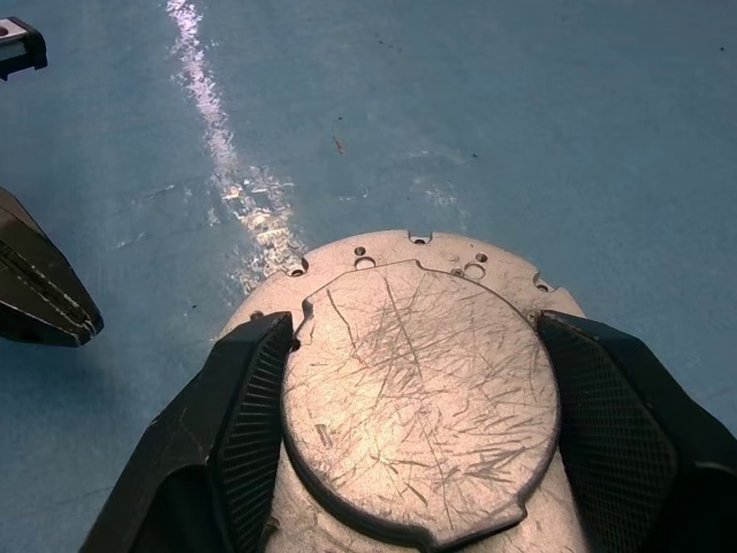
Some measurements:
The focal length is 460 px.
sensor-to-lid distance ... 0.09 meters
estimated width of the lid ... 0.05 meters
